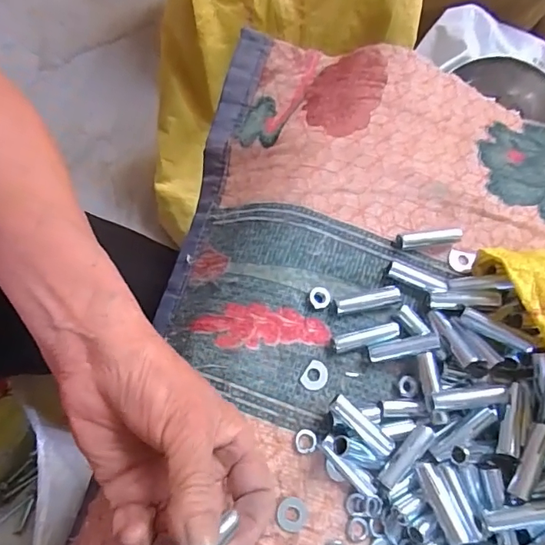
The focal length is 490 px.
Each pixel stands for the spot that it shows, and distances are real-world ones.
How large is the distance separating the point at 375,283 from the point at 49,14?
86.7 cm

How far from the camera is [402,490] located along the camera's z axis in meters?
0.29

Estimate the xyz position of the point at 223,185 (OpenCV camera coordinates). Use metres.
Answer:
(-0.040, -0.068, 0.383)

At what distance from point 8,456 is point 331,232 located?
0.56m

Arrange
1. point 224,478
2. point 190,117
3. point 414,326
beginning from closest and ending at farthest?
point 224,478
point 414,326
point 190,117

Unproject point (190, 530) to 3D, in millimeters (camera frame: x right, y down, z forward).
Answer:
(-35, 110, 202)

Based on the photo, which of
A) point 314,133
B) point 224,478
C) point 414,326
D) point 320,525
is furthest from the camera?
point 314,133

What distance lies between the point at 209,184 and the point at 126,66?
0.62m

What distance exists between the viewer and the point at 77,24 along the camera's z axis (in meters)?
0.89

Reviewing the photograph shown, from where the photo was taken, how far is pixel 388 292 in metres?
0.32

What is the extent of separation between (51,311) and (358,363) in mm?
186

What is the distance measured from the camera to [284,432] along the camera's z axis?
29.6 cm

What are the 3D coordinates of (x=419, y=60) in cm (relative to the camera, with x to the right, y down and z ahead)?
(11.0, -16.1, 38.2)

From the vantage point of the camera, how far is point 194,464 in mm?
217

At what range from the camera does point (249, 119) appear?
389mm

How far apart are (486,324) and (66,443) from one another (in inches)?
15.95

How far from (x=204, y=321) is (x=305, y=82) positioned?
208 millimetres

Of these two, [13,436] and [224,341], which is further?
[13,436]

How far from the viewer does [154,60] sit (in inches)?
34.40

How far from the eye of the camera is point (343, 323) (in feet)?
1.05

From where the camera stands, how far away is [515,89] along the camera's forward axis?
1.853 feet

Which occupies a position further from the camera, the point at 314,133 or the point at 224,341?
the point at 314,133
